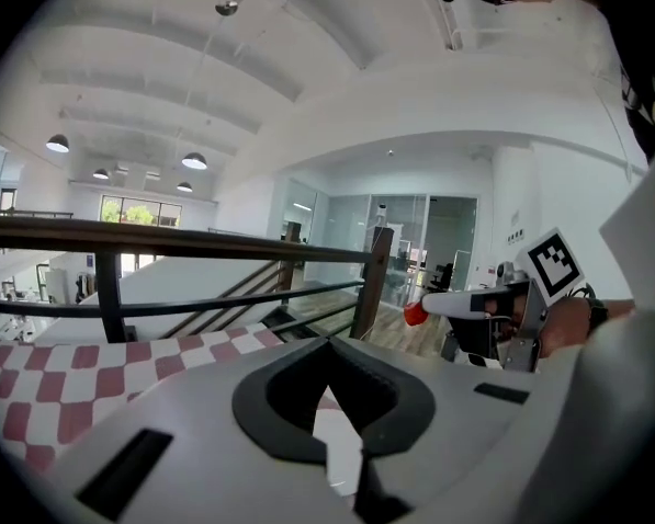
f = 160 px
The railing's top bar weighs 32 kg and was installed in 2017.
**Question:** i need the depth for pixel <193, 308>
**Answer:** 46cm

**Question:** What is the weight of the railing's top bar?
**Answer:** The railing's top bar weighs 32 kg.

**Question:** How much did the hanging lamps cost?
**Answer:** I can't tell what the lamps cost from a photo.

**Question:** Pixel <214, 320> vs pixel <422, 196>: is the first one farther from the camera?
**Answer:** no

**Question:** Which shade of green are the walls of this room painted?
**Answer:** They're white, not green.

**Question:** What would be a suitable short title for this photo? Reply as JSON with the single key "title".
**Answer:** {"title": "Gripper's View of a Bright Indoor Space"}

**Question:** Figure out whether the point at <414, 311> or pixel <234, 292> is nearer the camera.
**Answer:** the point at <414, 311>

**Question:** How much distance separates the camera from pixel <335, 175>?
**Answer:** 398cm

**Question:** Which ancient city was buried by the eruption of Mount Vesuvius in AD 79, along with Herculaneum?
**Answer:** Pompeii

